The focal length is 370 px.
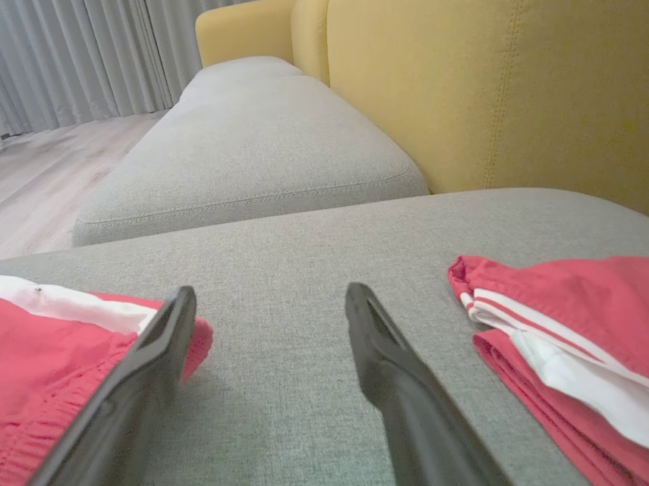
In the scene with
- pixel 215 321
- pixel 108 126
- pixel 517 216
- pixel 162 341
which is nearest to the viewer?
pixel 162 341

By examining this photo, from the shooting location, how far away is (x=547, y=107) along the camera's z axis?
48.3cm

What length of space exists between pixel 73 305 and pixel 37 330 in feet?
0.079

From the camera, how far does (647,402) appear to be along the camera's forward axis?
0.156 metres

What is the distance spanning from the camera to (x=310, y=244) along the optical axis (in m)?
0.315

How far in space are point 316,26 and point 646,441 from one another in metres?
1.633

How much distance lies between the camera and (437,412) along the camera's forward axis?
0.228 ft

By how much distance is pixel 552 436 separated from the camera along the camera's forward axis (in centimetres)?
16.3

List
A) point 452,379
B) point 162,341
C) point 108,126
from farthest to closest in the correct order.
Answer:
point 108,126 → point 452,379 → point 162,341

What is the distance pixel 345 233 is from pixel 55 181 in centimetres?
206.6

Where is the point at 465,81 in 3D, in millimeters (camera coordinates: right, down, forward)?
(177, -206, 521)

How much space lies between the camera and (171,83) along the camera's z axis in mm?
3208

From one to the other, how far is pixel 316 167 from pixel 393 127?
28.9cm

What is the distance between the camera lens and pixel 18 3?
106.79 inches

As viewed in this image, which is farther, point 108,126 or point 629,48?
point 108,126

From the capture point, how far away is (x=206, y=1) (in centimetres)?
298.5

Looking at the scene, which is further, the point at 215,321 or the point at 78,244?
the point at 78,244

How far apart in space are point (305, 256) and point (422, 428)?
23.0 centimetres

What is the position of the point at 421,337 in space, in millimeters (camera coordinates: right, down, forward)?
(53, 52, 213)

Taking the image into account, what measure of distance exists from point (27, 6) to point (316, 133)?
3.599 metres

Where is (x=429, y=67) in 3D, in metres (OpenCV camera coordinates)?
(0.155, -0.264, 0.608)

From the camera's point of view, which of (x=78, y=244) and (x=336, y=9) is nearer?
(x=78, y=244)

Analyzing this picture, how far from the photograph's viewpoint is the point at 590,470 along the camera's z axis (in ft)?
0.495
